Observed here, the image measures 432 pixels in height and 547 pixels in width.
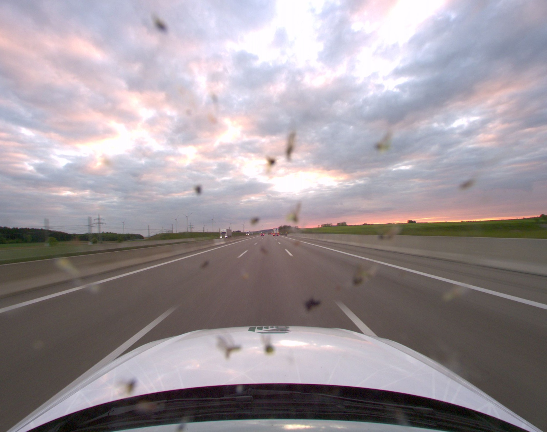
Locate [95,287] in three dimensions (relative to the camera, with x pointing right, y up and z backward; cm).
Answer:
(-549, -217, -743)

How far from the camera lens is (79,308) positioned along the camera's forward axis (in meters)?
5.20

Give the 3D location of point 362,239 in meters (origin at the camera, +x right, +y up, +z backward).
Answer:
(8.57, -2.29, -24.62)

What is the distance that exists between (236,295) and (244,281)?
1808mm

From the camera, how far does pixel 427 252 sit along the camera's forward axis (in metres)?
14.4

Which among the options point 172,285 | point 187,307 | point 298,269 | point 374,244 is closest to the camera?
point 187,307

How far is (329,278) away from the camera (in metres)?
8.32

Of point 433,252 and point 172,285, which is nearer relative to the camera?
point 172,285

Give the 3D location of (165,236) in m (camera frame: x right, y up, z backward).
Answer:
(-32.47, -6.22, -73.79)

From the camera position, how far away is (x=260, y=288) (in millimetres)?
6834

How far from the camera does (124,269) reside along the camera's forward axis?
11.3m

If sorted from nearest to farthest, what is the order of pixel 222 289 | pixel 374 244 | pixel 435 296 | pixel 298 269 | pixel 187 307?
1. pixel 187 307
2. pixel 435 296
3. pixel 222 289
4. pixel 298 269
5. pixel 374 244

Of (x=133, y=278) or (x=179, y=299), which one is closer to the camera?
(x=179, y=299)

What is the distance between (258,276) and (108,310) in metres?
4.84

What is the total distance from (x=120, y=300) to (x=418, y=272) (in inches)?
373

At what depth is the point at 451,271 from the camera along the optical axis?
9.22 m

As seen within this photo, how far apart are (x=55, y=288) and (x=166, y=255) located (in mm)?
9179

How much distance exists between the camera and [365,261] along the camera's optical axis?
42.2 feet

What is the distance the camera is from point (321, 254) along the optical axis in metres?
16.9

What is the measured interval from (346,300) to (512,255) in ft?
27.0

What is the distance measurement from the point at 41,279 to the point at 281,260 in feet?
32.6

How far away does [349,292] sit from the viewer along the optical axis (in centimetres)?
633

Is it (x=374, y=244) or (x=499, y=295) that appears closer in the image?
(x=499, y=295)
